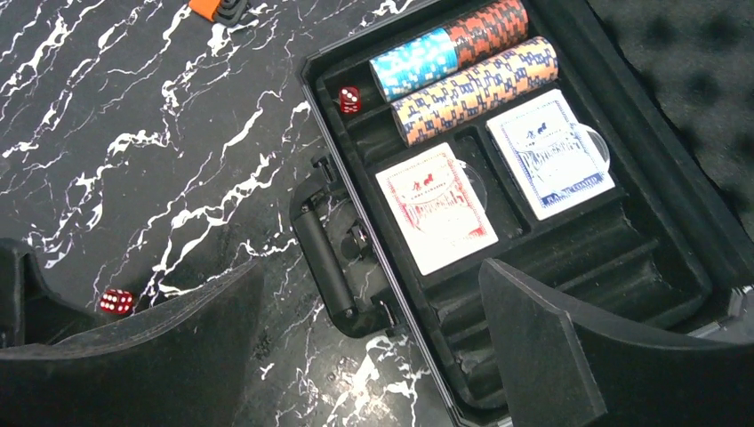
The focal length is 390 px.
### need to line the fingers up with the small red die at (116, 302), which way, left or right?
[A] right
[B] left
[B] left

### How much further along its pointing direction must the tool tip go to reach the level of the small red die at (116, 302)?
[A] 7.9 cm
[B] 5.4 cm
[A] 7.9 cm

